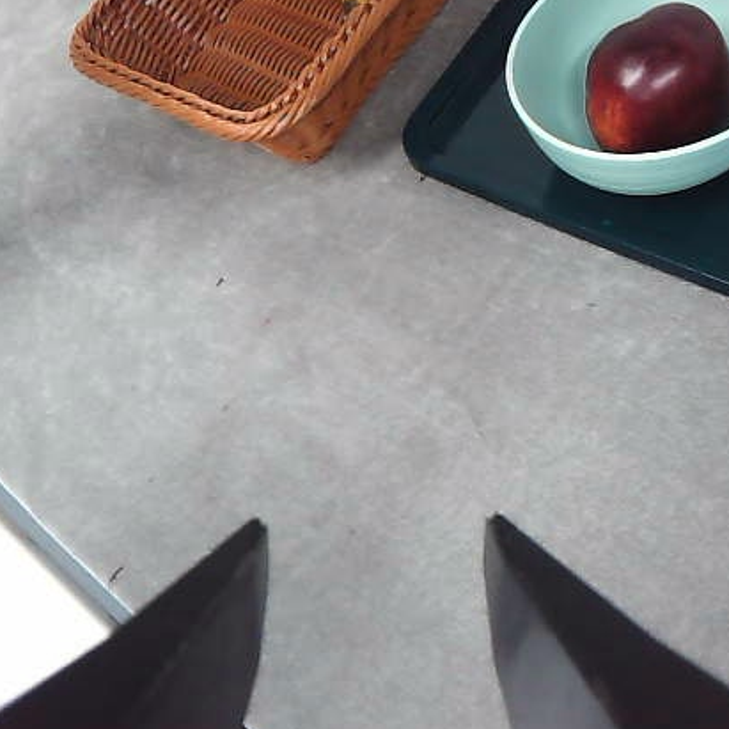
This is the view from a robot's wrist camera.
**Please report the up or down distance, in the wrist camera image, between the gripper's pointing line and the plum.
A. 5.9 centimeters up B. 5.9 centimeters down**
A

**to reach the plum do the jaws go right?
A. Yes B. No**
A

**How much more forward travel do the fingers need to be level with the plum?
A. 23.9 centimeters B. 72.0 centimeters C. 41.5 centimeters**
A

